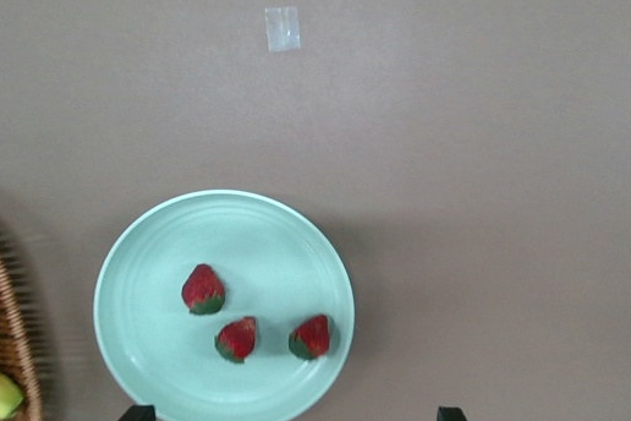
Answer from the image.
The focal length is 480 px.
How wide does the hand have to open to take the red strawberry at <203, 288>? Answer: Around 3.1 centimeters
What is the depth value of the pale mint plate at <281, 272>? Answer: Around 38.1 centimeters
